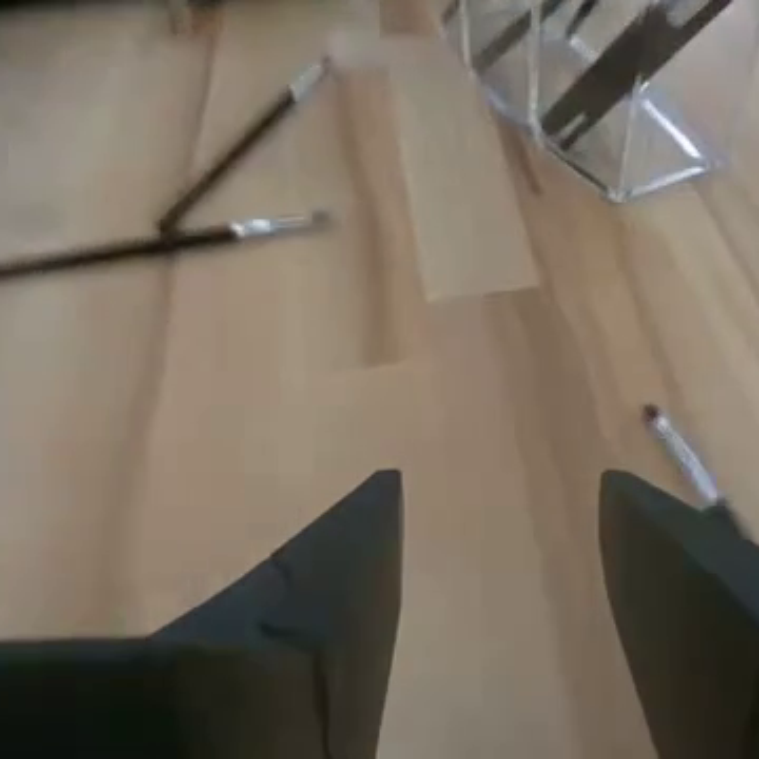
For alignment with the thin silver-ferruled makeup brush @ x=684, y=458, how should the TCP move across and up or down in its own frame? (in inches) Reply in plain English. The alignment correction needed for the thin silver-ferruled makeup brush @ x=684, y=458 in the tool frame is 2.4 in right and 1.4 in down.
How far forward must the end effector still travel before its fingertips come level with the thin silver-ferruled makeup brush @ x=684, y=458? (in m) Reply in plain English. To be level with the thin silver-ferruled makeup brush @ x=684, y=458, the gripper must still advance 0.082 m.
